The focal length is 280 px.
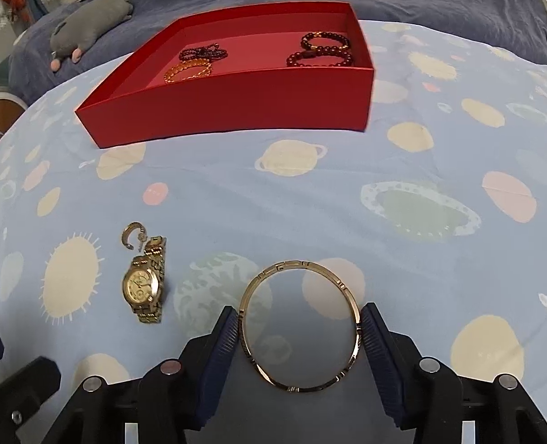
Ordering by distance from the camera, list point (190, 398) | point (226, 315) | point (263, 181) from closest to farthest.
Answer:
point (190, 398) < point (226, 315) < point (263, 181)

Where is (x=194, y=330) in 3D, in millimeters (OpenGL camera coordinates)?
(-39, -51, -124)

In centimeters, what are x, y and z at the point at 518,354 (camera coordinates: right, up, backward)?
(12.2, -6.5, -8.8)

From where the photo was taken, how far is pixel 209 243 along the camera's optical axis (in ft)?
0.492

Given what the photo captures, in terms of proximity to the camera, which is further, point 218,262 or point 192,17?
point 192,17

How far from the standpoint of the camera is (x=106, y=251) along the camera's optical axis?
15.9 cm

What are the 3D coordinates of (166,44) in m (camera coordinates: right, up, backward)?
(-0.149, 0.240, -0.302)

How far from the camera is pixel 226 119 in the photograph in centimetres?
19.2

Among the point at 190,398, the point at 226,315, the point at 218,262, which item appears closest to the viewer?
the point at 190,398

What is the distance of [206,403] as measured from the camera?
0.228ft

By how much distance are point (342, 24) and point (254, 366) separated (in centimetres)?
39.6

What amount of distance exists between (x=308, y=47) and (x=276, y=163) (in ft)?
0.651

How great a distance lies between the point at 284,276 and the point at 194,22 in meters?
0.388

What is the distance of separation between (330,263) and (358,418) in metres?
0.075

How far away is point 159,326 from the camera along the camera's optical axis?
12.7 centimetres

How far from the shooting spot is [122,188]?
188mm

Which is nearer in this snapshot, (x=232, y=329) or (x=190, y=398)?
(x=190, y=398)

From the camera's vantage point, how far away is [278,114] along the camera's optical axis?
0.603 feet

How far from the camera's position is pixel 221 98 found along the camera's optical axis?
0.578 ft

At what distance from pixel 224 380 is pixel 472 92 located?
32.1 centimetres

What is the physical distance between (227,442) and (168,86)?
210 mm

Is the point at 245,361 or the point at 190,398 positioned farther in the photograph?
the point at 245,361

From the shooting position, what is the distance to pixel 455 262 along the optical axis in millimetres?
123
